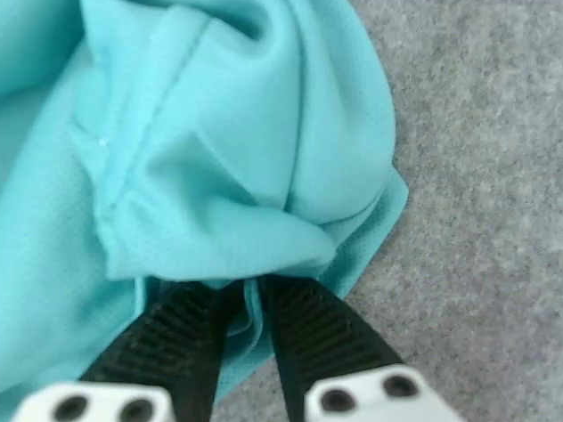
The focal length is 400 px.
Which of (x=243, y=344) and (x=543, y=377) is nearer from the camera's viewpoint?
(x=243, y=344)

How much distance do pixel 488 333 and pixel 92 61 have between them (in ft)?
0.490

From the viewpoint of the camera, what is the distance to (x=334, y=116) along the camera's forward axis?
105 mm

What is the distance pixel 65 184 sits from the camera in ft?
0.332

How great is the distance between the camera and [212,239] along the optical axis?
9.3 centimetres

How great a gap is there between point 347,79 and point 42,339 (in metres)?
0.106

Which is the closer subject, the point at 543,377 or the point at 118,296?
the point at 118,296

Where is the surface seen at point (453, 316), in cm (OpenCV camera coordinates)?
(5.8, 3.6, 13.9)

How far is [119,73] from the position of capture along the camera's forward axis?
97 mm

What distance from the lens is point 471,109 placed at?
0.132m

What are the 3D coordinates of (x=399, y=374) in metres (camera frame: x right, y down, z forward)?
(0.023, 0.031, 0.079)

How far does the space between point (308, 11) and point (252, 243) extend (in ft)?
0.197

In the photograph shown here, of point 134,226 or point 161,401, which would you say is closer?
point 161,401

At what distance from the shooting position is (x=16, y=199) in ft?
0.332

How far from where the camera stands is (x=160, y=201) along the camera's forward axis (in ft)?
0.299

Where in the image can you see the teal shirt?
(219, 174)

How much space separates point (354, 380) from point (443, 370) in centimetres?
7.9

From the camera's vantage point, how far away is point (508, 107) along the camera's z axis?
134 millimetres
